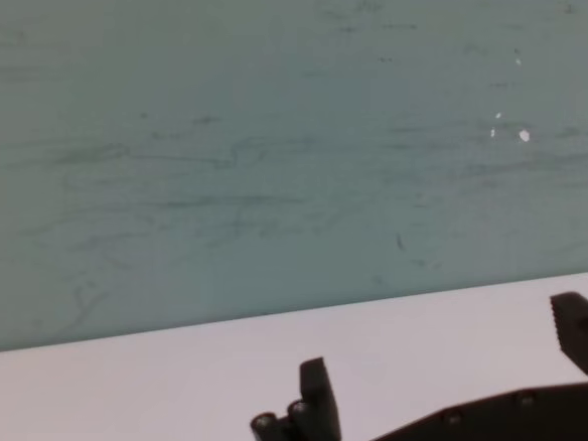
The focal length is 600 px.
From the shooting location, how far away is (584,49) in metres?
0.474

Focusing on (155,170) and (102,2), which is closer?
(102,2)

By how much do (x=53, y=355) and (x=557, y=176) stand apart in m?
0.422

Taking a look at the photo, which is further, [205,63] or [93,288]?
[93,288]

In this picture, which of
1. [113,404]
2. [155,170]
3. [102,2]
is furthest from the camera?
[155,170]

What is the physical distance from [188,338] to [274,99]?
194 mm

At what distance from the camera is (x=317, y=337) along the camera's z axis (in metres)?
0.448

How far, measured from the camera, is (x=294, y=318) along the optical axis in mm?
484

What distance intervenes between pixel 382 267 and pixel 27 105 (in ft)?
0.967

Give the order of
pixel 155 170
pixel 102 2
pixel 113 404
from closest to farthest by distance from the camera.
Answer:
pixel 113 404
pixel 102 2
pixel 155 170

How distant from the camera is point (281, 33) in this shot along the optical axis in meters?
0.445

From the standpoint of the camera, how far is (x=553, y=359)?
15.19 inches

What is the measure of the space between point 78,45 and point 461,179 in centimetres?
30.5

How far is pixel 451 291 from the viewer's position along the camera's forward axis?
508mm

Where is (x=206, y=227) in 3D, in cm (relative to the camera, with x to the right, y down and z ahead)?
(-6.8, 0.5, 47.5)

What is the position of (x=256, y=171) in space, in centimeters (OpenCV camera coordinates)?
(-2.9, -3.8, 46.8)

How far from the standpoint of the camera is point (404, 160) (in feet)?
1.574

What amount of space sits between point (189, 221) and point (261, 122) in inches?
3.71

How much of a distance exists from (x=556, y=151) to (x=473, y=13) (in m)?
0.131

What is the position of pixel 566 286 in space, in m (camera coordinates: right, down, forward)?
(0.223, 0.054, 0.494)

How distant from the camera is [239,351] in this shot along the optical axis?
43.9cm

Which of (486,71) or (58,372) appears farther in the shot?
(486,71)

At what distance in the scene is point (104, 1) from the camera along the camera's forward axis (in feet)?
1.398
